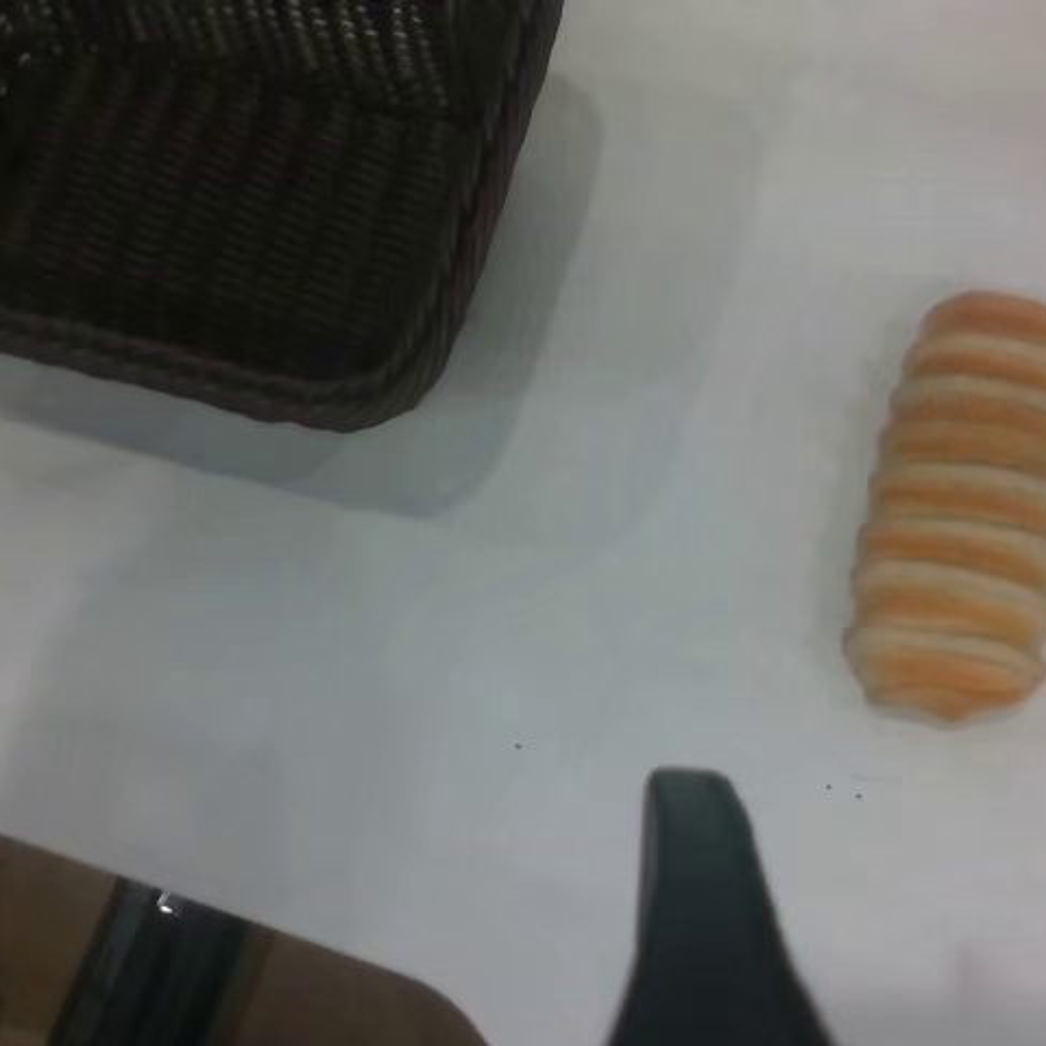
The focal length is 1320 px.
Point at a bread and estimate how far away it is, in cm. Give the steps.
Position in the image: (968, 534)
Edges: (930, 718), (1014, 297)
Size in pixels = √((1014 - 930)² + (718 - 297)²) = 429 px
True size ≈ 14.6 cm
Distance from the camera = focal length × true size / size in pixels = 1320 × 14.6 / 429 = 44.9 cm
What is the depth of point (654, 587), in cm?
48.6
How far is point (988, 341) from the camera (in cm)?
44.5
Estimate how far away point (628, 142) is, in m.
0.547
